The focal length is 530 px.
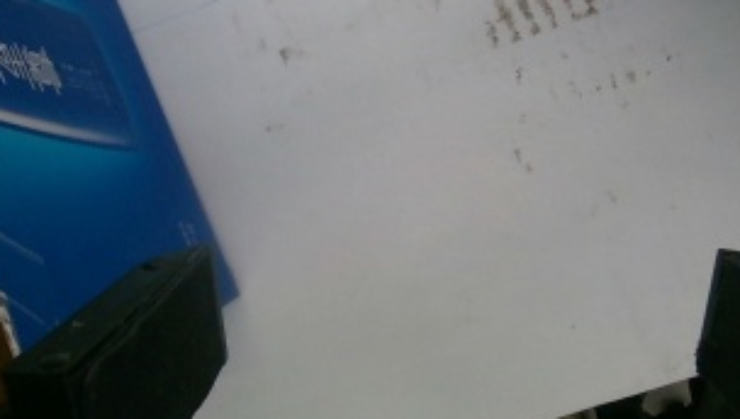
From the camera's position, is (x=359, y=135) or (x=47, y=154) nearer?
(x=47, y=154)

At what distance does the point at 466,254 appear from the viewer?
0.31 m

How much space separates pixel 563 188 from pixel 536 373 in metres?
0.11

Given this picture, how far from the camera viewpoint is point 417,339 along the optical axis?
31.8cm

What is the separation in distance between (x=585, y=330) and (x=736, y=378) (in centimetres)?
24.4

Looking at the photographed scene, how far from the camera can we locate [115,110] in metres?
0.27

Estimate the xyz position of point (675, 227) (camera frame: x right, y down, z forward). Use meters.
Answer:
(0.179, 0.011, 0.296)

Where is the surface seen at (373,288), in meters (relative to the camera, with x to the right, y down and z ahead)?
(0.003, 0.048, 0.318)

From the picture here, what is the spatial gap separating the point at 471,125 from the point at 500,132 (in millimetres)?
17

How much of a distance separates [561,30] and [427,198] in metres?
0.12

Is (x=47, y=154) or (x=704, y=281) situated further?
(x=704, y=281)

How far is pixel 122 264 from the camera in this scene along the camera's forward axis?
0.23m

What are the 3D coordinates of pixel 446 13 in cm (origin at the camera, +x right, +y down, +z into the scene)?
(4.3, -10.9, 29.7)

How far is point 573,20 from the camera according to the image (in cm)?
29.1

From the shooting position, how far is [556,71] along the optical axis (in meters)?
0.29

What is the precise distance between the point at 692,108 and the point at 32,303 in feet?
1.06

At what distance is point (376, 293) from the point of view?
1.043 feet

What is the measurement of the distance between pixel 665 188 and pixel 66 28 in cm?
31.9

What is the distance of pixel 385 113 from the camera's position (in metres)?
0.31

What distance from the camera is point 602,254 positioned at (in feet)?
0.99
